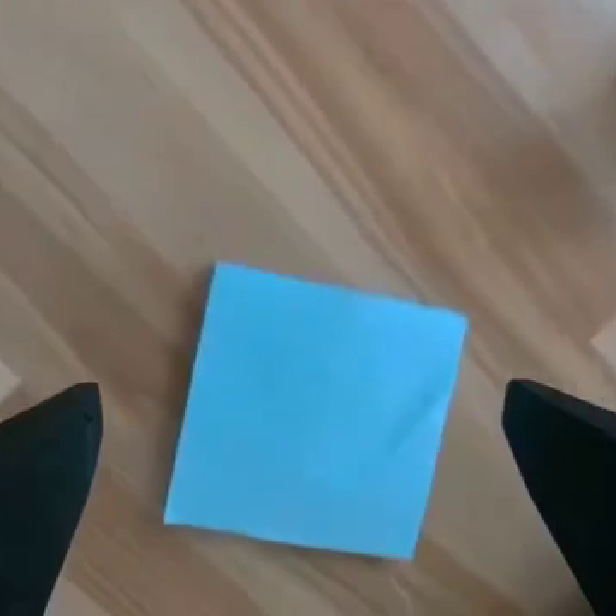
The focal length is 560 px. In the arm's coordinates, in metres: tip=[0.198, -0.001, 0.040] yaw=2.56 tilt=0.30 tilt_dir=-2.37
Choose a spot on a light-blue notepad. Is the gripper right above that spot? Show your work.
Light-blue notepad: pixel (317, 411)
Where the gripper would land: (281, 362)
Error right in the image ≈ 0.011 m
Error up in the image ≈ -0.015 m
Image right, in the arm's axes = (cos(yaw), sin(yaw)) = (cos(2.56), sin(2.56)) = (-0.836, 0.549)
Image up, in the arm's axes = (-sin(yaw), cos(yaw)) = (-0.549, -0.836)
Move = error right · image right + error up · image up = 0.011 · (-0.836, 0.549) + (-0.015) · (-0.549, -0.836) = (-0.001, 0.019) m
Goal = tip + move = (0.198, -0.001) + (-0.001, 0.019) = (0.197, 0.018) m
Length of the move = √((-0.001)² + 0.019²) = 0.019 m
Lined up (within 0.02 m)? 0.019 < 0.02, so yes
